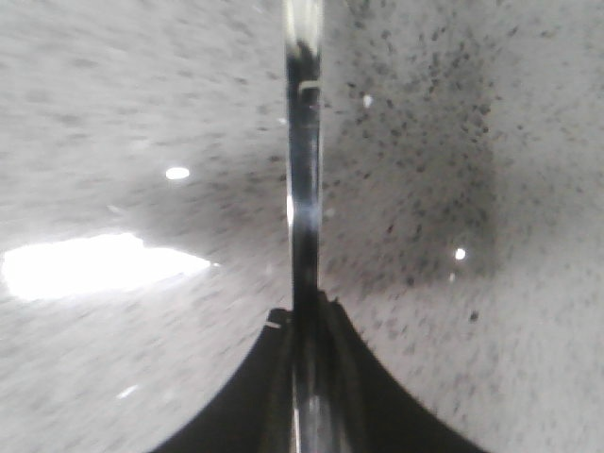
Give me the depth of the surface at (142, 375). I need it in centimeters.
16.5 centimeters.
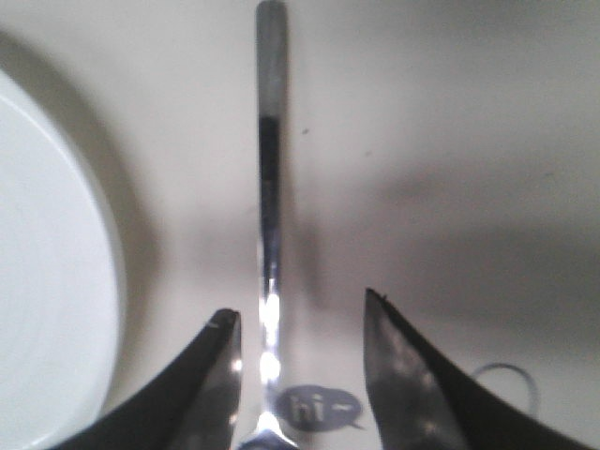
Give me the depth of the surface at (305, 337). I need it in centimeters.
16.3 centimeters.
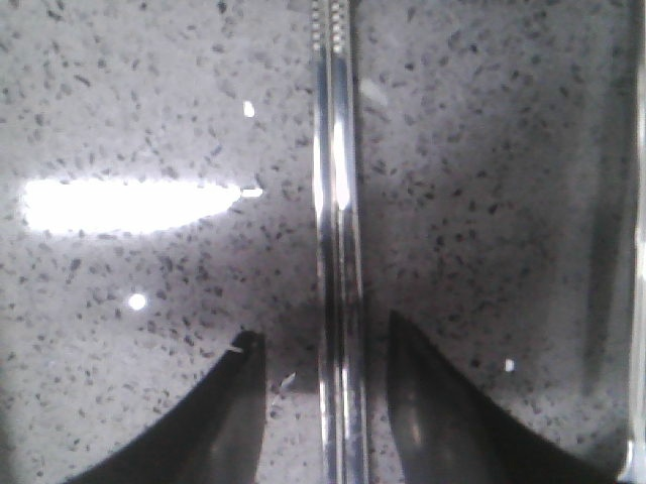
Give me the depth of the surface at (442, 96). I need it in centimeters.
11.1 centimeters.
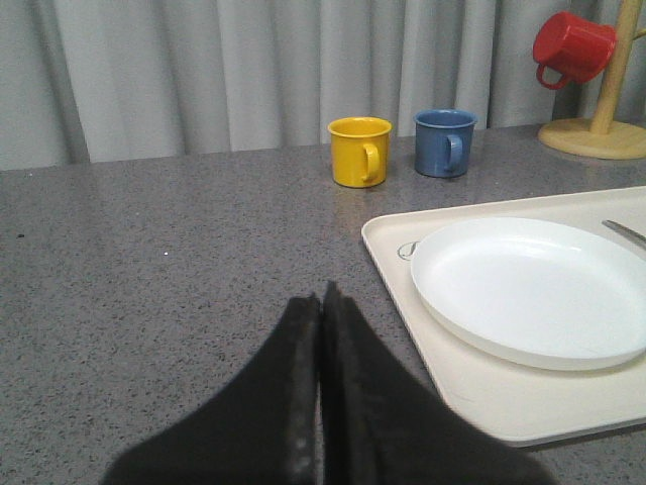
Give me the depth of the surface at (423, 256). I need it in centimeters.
42.9 centimeters.
